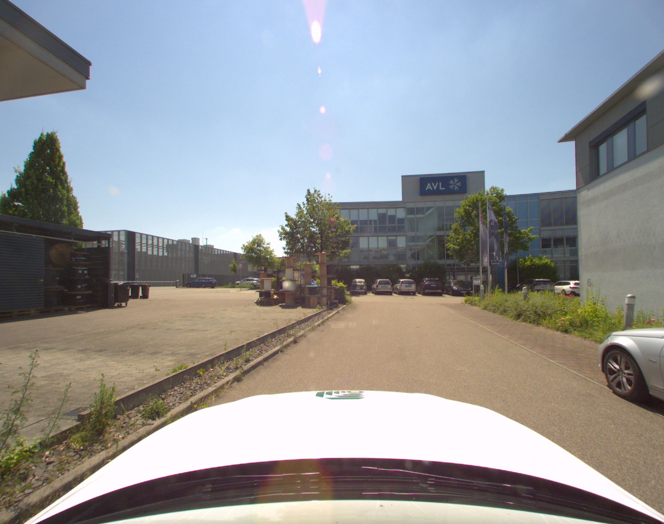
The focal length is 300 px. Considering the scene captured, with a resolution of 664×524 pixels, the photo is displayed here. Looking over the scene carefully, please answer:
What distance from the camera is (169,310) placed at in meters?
13.5

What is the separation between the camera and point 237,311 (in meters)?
13.1

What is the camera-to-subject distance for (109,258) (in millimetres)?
14455

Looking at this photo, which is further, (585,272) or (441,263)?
(441,263)

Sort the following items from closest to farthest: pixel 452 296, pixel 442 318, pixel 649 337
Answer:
pixel 649 337 < pixel 442 318 < pixel 452 296

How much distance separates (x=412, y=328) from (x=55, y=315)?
14104 mm

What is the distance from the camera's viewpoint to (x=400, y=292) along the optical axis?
93.1 feet

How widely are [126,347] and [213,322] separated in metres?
3.62

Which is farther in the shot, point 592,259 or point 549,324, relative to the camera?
point 592,259

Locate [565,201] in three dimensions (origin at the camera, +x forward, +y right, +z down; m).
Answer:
(34.12, 26.96, -6.87)

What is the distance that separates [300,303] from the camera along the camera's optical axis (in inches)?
656

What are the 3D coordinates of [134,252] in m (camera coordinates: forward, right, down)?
(49.16, -32.33, -1.48)

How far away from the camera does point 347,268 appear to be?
113ft

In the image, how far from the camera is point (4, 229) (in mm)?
10961

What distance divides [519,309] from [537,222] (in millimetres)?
30747

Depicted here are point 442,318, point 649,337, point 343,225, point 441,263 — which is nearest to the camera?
point 649,337

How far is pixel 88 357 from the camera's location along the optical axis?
17.5 ft

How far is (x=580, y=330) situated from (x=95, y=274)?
19240 mm

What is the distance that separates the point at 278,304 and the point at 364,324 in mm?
7650

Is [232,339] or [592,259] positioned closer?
[232,339]

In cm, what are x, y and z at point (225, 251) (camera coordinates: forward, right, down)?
(7600, -2718, -250)

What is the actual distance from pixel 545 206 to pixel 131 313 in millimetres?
41218

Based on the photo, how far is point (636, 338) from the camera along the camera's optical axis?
346 centimetres
